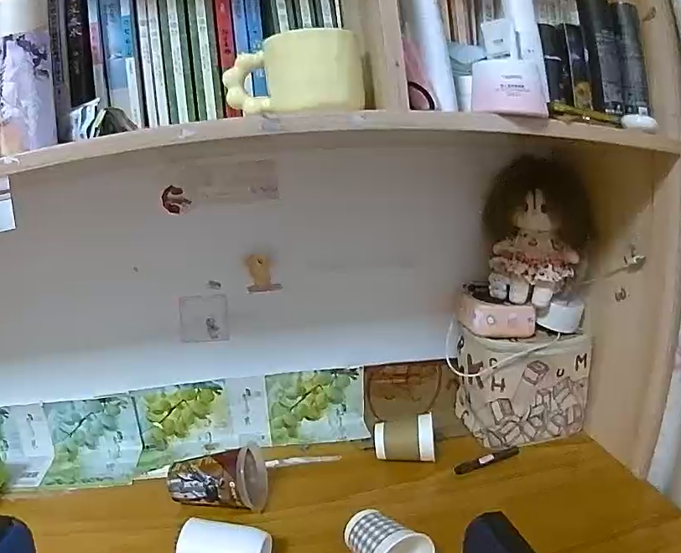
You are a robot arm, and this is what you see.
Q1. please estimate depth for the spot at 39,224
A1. about 659mm

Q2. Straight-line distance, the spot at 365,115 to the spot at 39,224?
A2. about 506mm

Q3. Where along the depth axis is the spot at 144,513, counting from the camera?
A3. about 575mm

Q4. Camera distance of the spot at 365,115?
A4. about 439mm

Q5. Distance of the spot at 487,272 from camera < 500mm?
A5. no

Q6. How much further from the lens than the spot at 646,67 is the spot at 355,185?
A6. about 208mm

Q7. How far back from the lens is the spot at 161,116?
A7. about 532mm

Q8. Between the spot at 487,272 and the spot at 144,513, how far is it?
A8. about 626mm

